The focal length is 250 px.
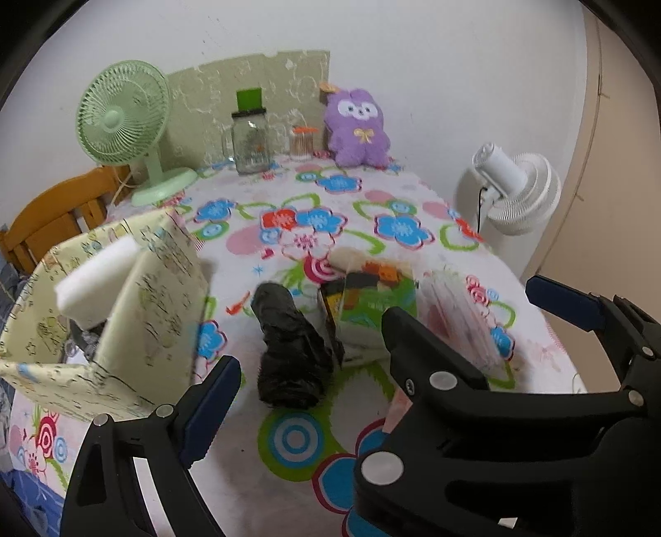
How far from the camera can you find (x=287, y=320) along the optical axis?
6.78 inches

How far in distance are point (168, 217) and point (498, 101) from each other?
3.054 feet

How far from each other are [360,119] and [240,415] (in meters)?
0.56

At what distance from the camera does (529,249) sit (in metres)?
1.00

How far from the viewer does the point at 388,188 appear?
0.43 meters

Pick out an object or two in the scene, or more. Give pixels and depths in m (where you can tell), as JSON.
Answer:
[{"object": "yellow patterned storage box", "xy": [136, 313], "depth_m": 0.112}, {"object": "white roll", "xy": [96, 276]}]

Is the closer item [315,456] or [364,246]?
[315,456]

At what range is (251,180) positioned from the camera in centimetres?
45.2

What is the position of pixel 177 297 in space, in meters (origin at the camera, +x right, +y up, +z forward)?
(-0.117, -0.006, 0.165)

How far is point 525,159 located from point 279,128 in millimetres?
720

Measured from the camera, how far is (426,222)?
1.130ft

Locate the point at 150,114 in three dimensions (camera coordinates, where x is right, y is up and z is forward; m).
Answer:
(-0.321, 0.307, 0.278)

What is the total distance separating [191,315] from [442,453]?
8.03 inches

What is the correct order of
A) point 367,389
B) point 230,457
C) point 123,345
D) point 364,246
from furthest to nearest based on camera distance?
1. point 364,246
2. point 367,389
3. point 230,457
4. point 123,345

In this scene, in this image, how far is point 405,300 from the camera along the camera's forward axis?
174 millimetres

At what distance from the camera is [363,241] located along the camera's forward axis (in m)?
0.30

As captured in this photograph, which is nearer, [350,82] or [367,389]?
[367,389]

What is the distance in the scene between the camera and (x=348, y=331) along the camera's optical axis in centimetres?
16.2
